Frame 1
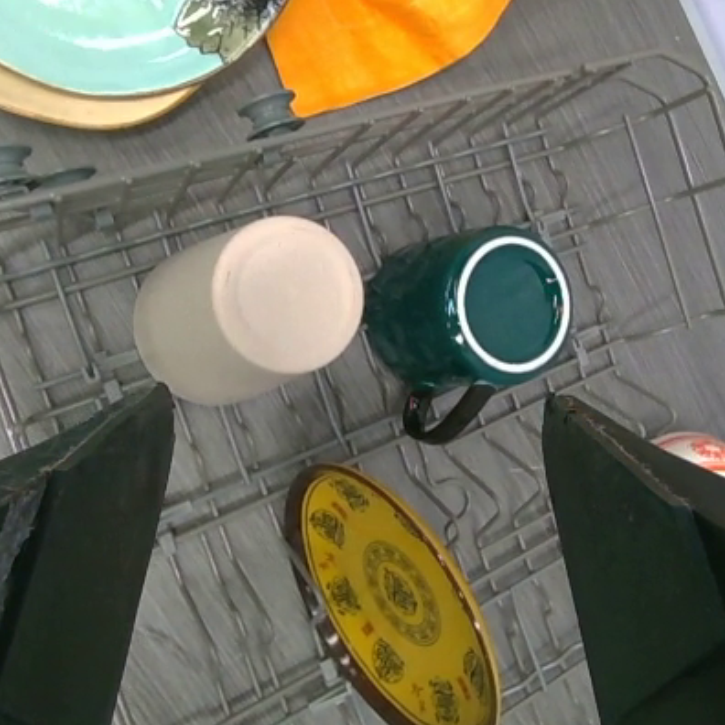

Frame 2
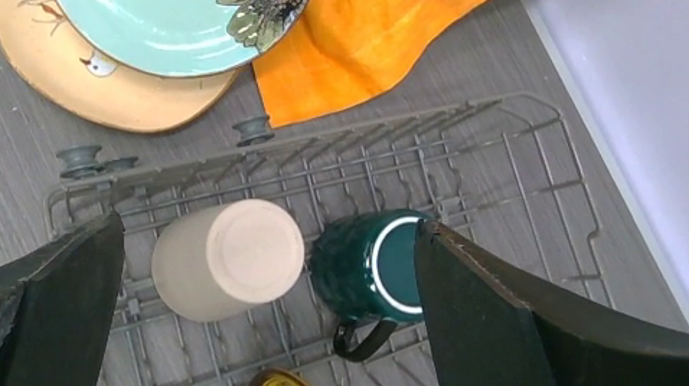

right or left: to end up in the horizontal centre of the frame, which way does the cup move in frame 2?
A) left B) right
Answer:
B
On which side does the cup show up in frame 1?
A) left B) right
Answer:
A
